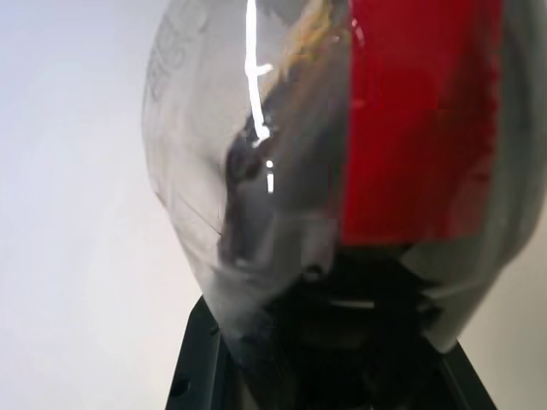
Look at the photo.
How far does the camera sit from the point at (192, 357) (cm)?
6.8 centimeters
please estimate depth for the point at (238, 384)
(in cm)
6.6 centimeters
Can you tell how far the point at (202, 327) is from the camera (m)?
0.074 meters
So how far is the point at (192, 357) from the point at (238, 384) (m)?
0.011 meters
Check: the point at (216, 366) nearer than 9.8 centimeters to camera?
yes
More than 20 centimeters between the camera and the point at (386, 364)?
no
